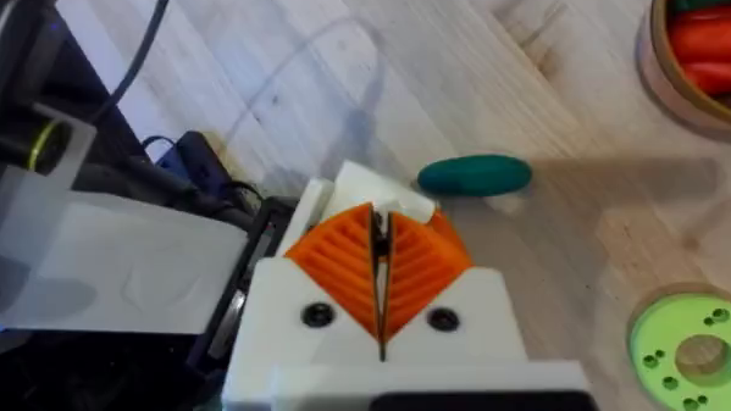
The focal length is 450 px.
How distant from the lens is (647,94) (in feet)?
1.081

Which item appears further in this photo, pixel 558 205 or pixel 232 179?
pixel 232 179

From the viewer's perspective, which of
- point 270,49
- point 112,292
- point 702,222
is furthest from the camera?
point 270,49

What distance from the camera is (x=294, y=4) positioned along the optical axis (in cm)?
42.2

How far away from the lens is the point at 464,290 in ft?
0.471

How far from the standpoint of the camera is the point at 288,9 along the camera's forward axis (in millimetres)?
425

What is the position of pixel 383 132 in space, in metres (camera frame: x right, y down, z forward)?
(0.016, -0.066, 0.400)

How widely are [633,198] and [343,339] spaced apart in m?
0.302

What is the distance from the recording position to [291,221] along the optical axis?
0.224 m

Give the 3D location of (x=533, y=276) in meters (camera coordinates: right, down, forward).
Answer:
(0.138, 0.058, 0.364)

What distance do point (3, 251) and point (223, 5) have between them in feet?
1.187

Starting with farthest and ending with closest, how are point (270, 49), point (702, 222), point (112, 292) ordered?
point (270, 49) > point (702, 222) > point (112, 292)

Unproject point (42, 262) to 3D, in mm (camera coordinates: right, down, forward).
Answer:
(-122, 22, 171)

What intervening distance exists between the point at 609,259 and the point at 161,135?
1.463ft

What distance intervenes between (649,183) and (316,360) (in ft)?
1.044

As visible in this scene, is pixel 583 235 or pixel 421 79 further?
pixel 421 79

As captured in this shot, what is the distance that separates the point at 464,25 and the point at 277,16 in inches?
7.12

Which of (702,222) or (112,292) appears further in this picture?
(702,222)

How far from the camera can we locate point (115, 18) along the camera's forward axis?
0.497m

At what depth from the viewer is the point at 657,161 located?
0.330 metres

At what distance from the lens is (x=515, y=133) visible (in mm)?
362

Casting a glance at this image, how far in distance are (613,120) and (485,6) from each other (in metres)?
0.138

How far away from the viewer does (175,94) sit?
1.558 ft
